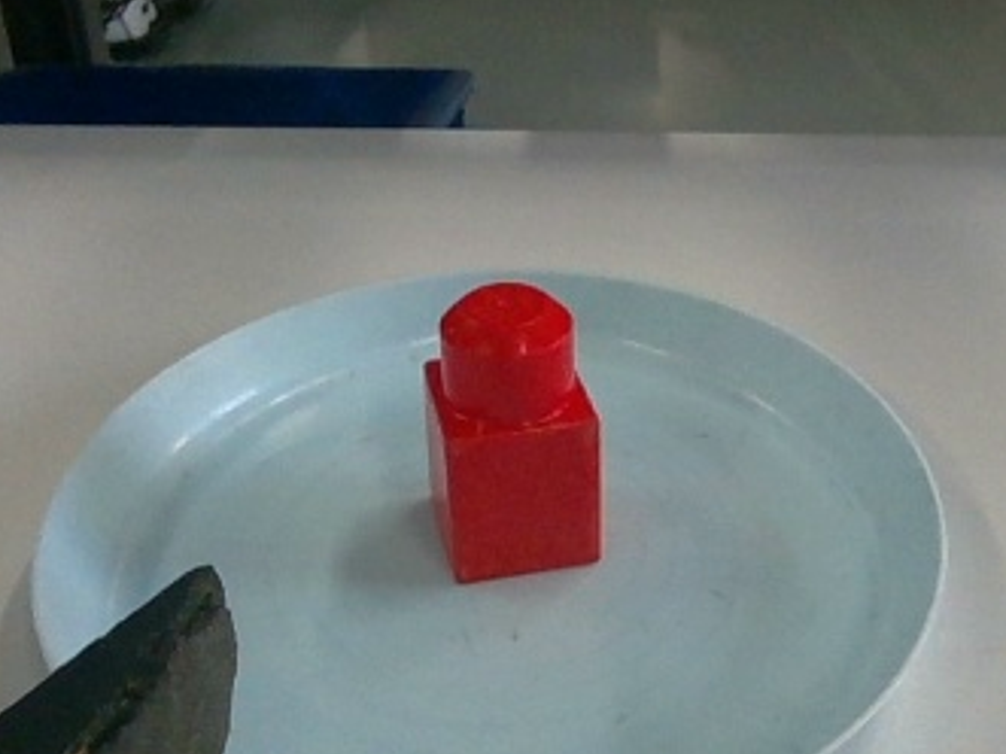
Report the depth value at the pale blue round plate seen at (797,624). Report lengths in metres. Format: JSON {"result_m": 0.253}
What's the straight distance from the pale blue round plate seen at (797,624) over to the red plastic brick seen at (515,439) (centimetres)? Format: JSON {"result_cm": 7.1}
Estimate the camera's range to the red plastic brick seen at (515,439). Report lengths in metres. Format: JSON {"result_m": 0.241}
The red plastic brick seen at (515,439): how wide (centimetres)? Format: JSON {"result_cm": 3.4}
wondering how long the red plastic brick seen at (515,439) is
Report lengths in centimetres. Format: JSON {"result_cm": 6.3}
